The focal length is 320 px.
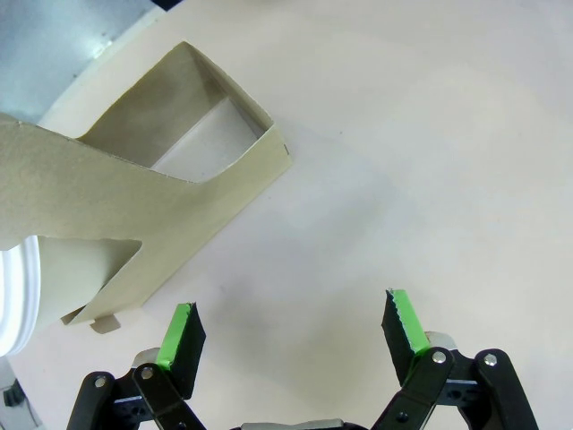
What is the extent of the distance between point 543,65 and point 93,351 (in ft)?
1.720

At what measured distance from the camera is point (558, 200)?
210 millimetres

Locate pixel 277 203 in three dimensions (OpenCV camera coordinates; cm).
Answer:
(-0.7, -1.2, 24.6)

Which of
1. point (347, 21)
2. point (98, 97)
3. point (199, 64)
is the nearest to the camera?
point (199, 64)

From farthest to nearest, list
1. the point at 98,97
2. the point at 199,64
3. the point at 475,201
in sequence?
the point at 98,97
the point at 475,201
the point at 199,64

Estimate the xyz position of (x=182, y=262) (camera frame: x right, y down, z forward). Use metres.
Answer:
(-0.082, 0.034, 0.246)

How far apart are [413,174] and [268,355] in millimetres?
179

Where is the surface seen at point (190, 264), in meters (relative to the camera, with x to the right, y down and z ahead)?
(-0.078, 0.036, 0.253)

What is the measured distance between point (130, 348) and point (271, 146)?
0.219 meters

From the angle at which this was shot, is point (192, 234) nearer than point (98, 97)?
Yes

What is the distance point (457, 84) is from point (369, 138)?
9.6cm

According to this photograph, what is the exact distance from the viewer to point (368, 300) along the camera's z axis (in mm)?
231

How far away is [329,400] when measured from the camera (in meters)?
0.228

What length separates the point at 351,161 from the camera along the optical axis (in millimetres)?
240

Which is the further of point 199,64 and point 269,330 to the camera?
point 269,330

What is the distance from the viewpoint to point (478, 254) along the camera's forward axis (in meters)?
0.220

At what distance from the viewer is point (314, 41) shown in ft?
0.826

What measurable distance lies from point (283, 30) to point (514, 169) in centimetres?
23.3

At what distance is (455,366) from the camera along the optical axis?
0.286 feet

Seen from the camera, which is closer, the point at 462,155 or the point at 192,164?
the point at 462,155

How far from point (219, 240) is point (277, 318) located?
0.075 m

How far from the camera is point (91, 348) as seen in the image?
262 mm

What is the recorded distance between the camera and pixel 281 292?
0.790ft
